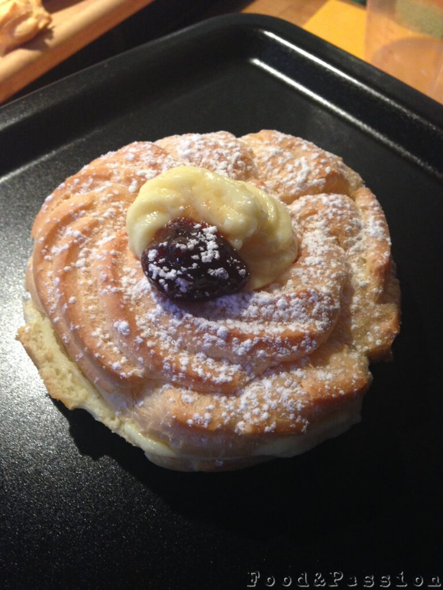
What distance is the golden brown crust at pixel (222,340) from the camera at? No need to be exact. about 7 in
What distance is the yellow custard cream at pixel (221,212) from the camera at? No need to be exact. about 7 in
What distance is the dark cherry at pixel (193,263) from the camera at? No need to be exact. about 7 in
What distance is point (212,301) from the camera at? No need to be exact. about 7 in
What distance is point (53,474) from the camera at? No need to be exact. about 8 in
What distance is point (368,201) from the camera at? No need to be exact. about 9 in
